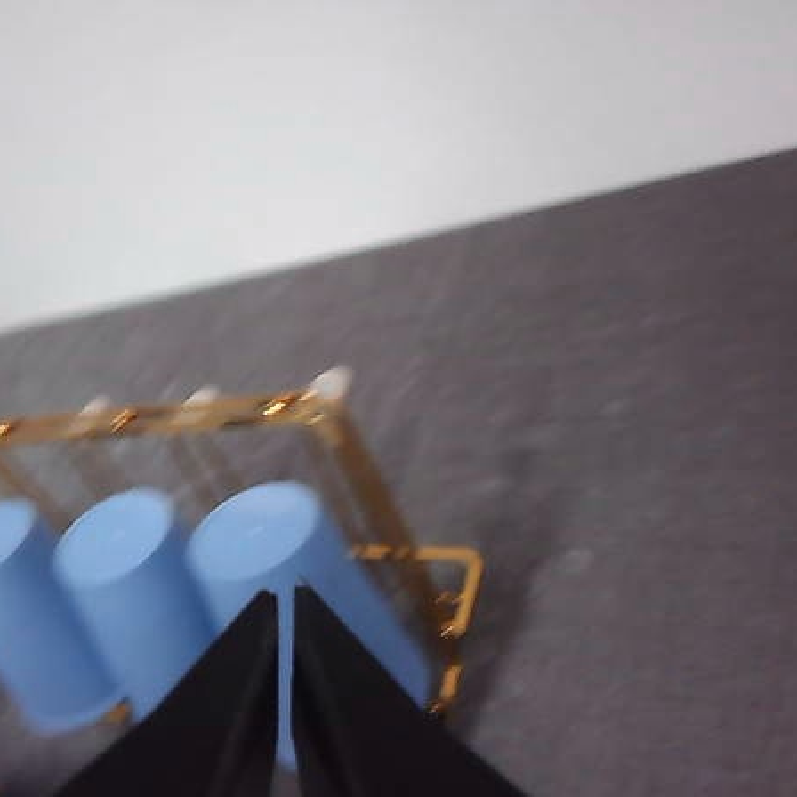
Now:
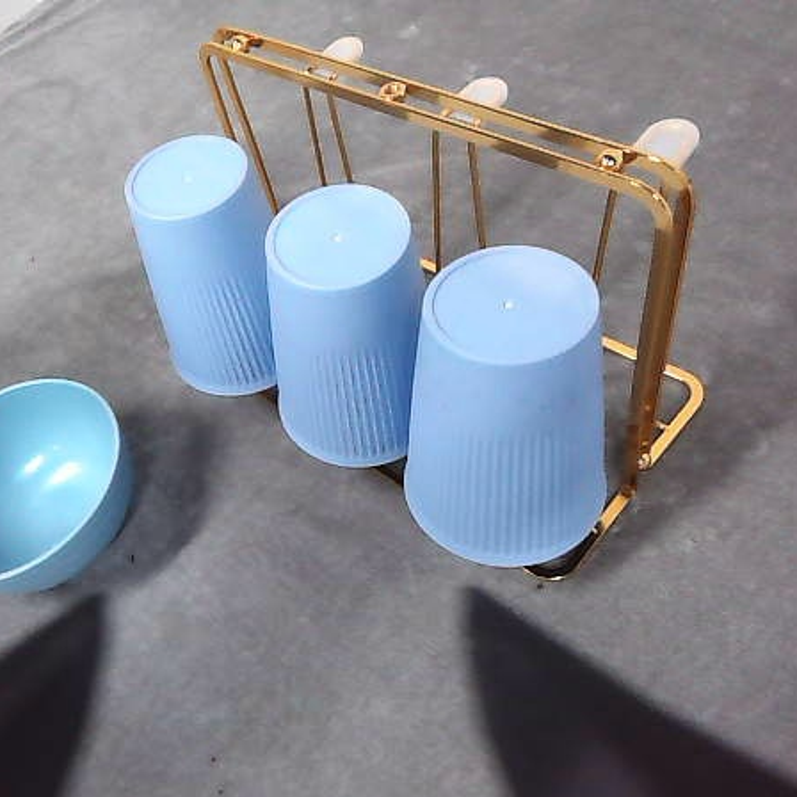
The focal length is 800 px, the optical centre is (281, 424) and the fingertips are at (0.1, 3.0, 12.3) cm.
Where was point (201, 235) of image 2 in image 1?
[9, 580]
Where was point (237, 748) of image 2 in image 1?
out of view
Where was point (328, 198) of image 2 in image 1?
[100, 511]
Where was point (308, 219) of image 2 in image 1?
[88, 531]
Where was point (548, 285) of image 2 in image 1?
[280, 504]
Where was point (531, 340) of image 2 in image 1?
[278, 545]
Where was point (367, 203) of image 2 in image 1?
[130, 503]
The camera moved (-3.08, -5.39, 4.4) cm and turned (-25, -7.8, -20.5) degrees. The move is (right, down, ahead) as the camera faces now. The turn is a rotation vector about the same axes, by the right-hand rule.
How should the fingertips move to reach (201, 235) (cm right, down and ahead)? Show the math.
Match in image 1: (9, 580)
Lens distortion: small
Without the rotation = (9, 580) rotated by (25, 7.8, 20.5) degrees = (144, 146)
Parallax in y = 146 - 235 = -89 px
Pixels from centre = 146 - 424 = -278 px
Depth = (focal length * move down - pixels from centre * move ahead) / parallax = (800 * (-5.39) - (-278) * 4.4) / (-89) = (-4312 - (-1223.2)) / (-89) = -3088.8 / (-89) = 34.7 cm
Right of the camera = (x - centre x) * depth / focal length = (201 - 281) * 34.7 / 800 = -3.5 cm
Down from the camera = (y - centre y) * depth / focal length = (235 - 424) * 34.7 / 800 = -8.2 cm
From the fingertips = (right, down, depth) - fingertips = (-3.5, -8.2, 34.7) - (0.1, 3.0, 12.3) = (-3.6, -11.2, 22.4) cm
Between the fingers? no
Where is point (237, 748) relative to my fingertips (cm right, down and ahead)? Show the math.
Match in image 1: out of view, so can't triangulate
Estimated depth ≈ 35.2 cm
Right of the camera = (x - centre x) * depth / focal length = (237 - 281) * 35.2 / 800 = -1.9 cm
Down from the camera = (y - centre y) * depth / focal length = (748 - 424) * 35.2 / 800 = 14.3 cm
From the fingertips = (right, down, depth) - fingertips = (-1.9, 14.3, 35.2) - (0.1, 3.0, 12.3) = (-2.0, 11.3, 22.9) cm
Between the fingers? no
